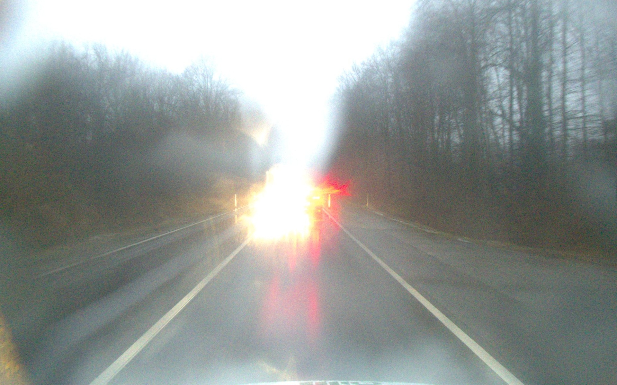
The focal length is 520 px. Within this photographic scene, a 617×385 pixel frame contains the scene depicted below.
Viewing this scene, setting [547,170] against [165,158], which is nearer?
[547,170]

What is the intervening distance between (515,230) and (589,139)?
19.1ft

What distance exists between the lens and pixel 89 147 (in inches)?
1163

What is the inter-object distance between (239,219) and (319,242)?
22.7 m

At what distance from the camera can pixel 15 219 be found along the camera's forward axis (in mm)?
18503

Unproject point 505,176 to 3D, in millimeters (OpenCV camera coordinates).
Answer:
(8461, -558, 22884)

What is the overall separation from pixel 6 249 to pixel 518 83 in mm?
22591

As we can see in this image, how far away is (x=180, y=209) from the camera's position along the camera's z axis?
44568 mm

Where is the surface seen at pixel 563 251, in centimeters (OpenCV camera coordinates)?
(738, 174, 1532)

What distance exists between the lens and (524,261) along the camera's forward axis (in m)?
12.7

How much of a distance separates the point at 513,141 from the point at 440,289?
15823 millimetres

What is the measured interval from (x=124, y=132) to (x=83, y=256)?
21943 mm

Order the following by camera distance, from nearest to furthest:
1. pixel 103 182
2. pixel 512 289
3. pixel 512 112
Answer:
pixel 512 289, pixel 512 112, pixel 103 182

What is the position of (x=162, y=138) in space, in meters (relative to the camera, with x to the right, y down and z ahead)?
(-12.87, -4.15, 44.10)

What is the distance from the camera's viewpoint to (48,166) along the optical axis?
1011 inches

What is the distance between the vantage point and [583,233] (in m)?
16.8

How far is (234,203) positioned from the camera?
149ft

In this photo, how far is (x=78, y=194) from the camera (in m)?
23.6

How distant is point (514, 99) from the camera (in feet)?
82.1

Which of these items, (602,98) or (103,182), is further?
(103,182)

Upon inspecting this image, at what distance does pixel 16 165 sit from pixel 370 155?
155 feet

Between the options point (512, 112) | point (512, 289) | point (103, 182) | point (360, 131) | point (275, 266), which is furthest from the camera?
point (360, 131)

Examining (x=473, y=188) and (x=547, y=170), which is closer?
(x=547, y=170)
